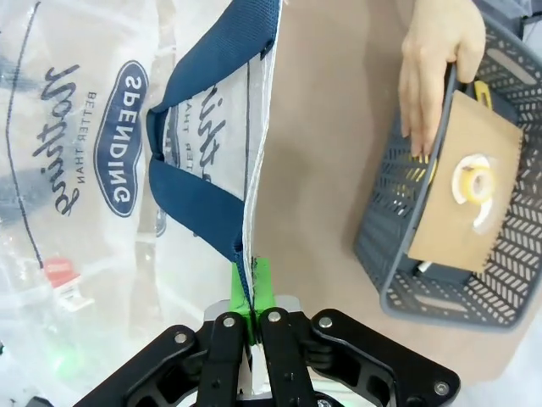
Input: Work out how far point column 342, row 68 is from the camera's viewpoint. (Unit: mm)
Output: 335 millimeters
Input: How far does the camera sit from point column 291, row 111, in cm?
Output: 34.3 centimeters
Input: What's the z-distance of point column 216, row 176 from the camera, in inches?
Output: 6.2 inches
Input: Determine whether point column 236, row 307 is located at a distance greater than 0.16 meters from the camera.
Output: no
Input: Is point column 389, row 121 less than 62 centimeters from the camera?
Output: yes
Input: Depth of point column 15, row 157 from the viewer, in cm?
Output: 15.7 centimeters
